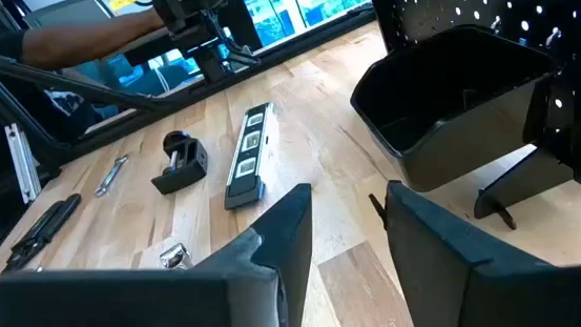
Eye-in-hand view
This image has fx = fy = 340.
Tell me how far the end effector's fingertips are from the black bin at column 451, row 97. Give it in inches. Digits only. 8.3
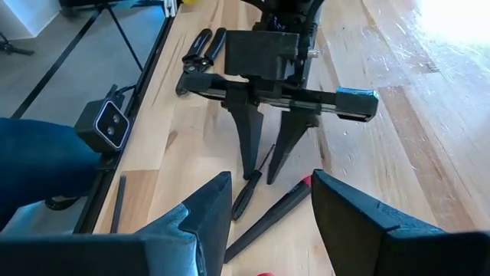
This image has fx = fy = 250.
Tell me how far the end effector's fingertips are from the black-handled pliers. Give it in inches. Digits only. 12.3
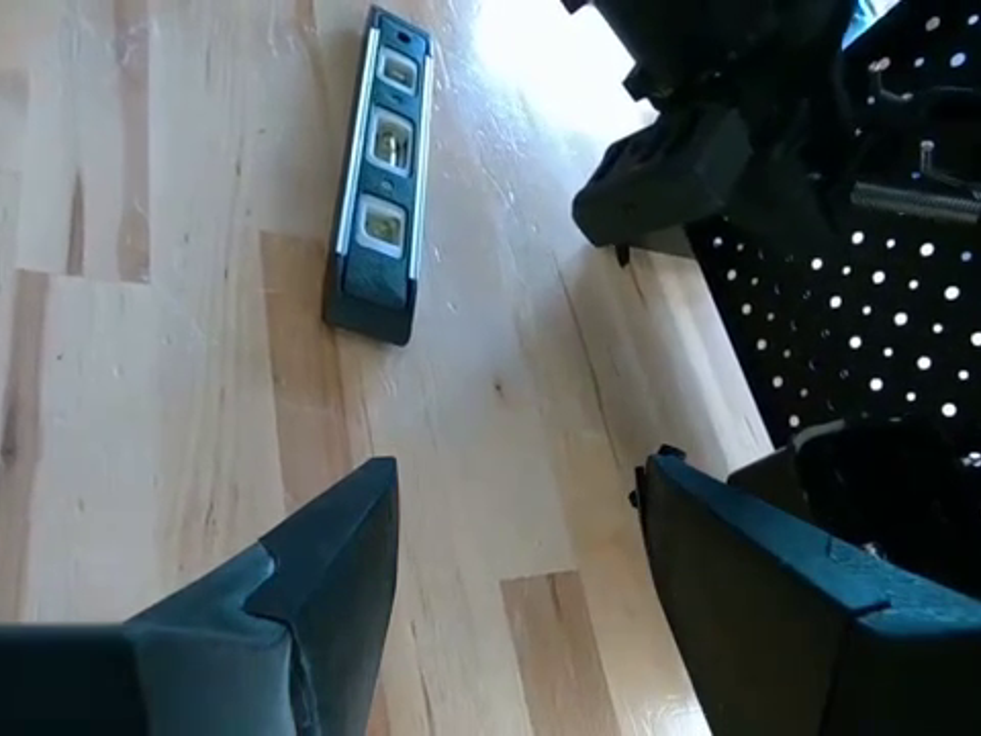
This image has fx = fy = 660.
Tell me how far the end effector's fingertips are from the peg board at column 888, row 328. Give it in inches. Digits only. 12.4
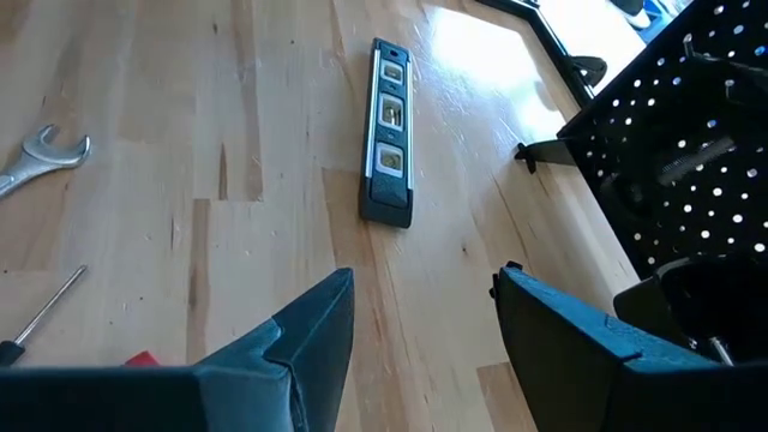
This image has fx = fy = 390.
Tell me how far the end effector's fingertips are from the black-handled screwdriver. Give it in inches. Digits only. 7.3
